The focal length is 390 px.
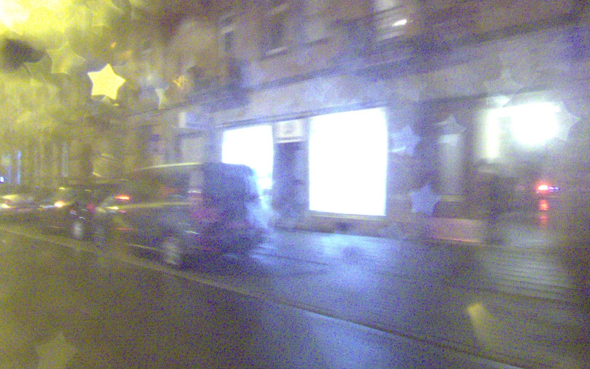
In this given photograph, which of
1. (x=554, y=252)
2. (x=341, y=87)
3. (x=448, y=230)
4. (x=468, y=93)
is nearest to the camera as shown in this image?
(x=554, y=252)

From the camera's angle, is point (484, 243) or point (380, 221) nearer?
point (484, 243)

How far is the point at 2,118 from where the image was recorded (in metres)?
30.4

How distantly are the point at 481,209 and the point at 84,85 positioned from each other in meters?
20.9

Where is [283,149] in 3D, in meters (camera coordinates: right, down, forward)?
(-0.33, -1.03, 11.67)

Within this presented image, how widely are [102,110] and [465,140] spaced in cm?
1708

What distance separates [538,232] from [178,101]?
12.3 metres

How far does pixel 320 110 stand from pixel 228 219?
476 cm

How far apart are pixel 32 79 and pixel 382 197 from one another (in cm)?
2679

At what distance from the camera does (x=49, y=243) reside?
9.97m

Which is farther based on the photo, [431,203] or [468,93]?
[431,203]

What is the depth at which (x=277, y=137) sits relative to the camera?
1141 centimetres

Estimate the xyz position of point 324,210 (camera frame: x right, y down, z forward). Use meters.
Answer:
(0.82, 0.69, 10.95)

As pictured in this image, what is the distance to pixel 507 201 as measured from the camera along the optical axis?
838cm

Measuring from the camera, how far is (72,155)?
21386 millimetres

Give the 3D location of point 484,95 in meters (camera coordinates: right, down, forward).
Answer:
(3.85, -1.76, 8.06)

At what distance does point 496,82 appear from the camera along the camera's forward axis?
767cm

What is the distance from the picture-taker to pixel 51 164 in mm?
23400

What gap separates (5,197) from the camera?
47.1 ft

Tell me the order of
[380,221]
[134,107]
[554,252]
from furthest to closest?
[134,107]
[380,221]
[554,252]

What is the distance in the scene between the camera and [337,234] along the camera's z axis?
1013cm

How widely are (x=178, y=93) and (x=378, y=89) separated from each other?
27.9ft

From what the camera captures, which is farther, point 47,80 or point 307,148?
point 47,80
